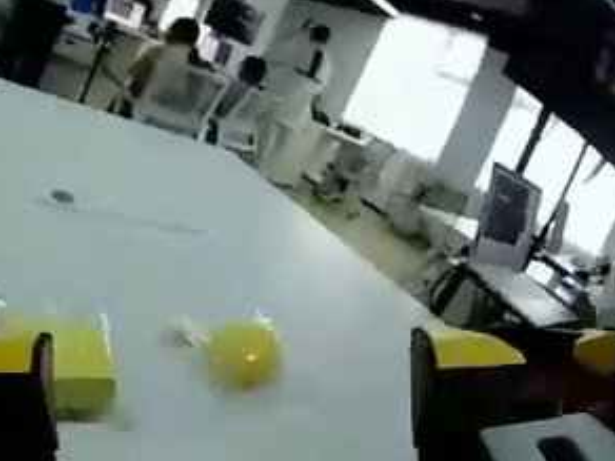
the point at (x=603, y=243) depth from viewpoint: 3.99 m
the point at (x=453, y=190) depth estimate: 5.07 m
the point at (x=409, y=68) distance to camera: 5.63 m
measured depth of the point at (x=41, y=312): 0.38 m
the point at (x=466, y=129) z-depth: 5.13 m
